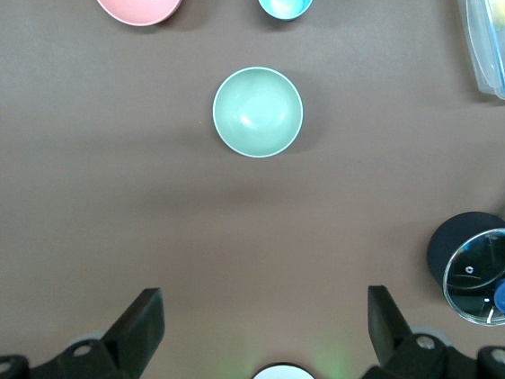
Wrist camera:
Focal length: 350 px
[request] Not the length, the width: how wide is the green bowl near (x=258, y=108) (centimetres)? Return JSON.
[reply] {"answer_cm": 13.9}
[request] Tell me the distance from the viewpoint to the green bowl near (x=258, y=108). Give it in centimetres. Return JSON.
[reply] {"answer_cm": 56.9}
